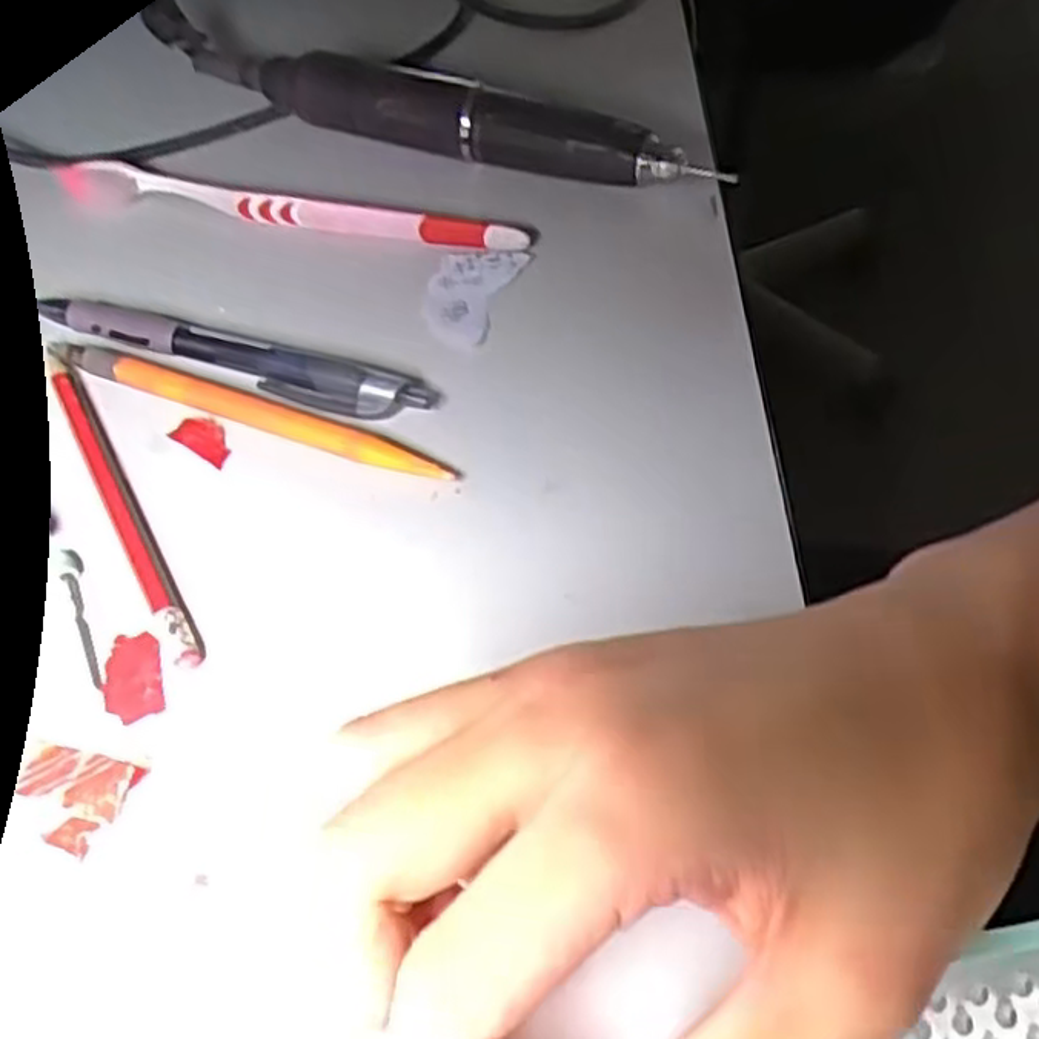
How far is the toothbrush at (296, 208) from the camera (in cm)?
36.3
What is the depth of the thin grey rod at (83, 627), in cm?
27.4
